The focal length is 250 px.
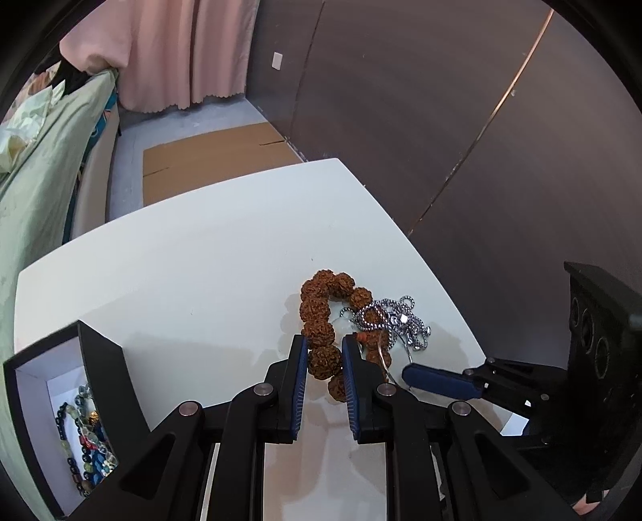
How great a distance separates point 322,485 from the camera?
123mm

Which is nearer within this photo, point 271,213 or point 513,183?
point 271,213

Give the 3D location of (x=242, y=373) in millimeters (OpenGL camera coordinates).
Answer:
(-55, -64, -153)

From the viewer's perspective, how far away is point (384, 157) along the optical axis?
0.632 m

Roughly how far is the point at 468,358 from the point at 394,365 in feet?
0.265

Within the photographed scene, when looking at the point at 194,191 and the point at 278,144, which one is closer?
the point at 194,191

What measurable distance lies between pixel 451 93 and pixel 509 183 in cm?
23.7

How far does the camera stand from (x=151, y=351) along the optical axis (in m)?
0.141

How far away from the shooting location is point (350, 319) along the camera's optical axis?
19.0 cm

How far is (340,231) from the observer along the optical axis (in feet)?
0.756

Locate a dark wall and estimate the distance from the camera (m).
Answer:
(440, 99), 0.407 m

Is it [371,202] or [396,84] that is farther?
[396,84]

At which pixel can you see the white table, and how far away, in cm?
[180,259], 18.1 cm

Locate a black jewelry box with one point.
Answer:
[84, 361]

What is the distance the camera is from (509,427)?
0.520 feet

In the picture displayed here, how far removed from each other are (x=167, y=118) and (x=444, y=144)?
1.463 meters

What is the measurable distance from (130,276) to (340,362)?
0.181 metres

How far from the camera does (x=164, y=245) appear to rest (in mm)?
183

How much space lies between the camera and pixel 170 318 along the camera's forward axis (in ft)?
0.515

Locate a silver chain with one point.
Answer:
(401, 320)

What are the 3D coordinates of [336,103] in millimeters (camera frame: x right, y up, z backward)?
(44, 595, -686)
